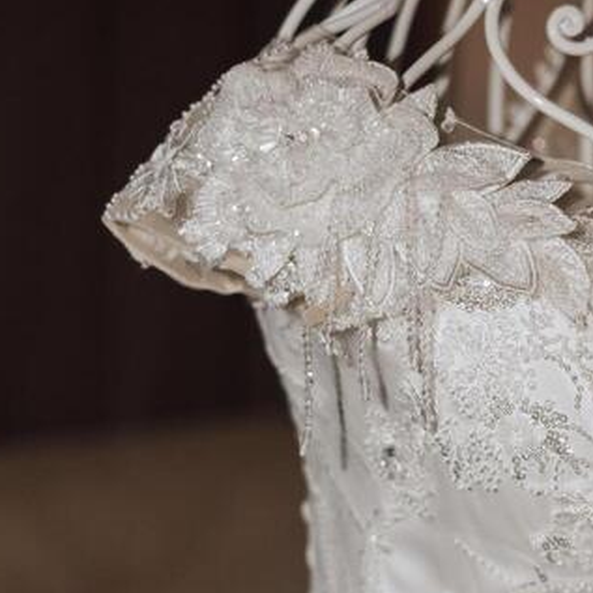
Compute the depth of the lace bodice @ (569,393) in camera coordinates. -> About 130.0 cm from the camera.
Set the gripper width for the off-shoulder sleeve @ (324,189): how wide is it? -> 13.1 cm, roughly.
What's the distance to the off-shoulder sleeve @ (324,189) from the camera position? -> Its depth is about 131.4 cm.
